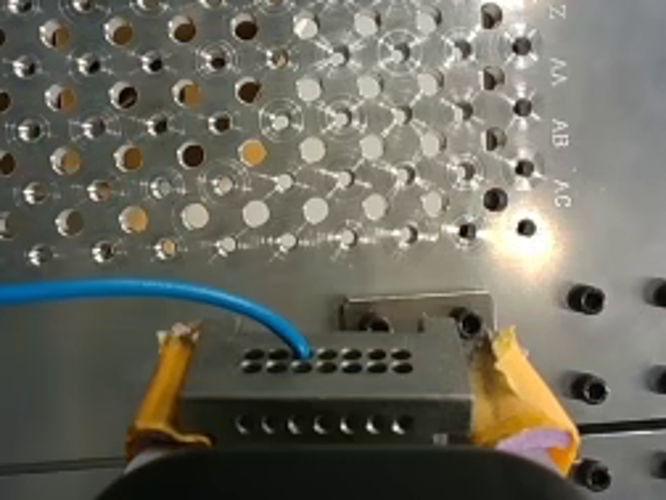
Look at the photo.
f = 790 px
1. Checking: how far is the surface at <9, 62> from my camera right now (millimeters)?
Depth: 253 mm.
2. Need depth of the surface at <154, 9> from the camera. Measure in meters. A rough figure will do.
Somewhere near 0.25 m.
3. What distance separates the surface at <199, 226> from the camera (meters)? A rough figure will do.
Its depth is about 0.26 m.
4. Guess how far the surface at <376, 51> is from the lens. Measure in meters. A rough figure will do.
It's 0.26 m away.
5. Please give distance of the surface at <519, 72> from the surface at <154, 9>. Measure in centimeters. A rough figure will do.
12 cm or so.
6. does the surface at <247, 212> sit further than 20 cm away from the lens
yep
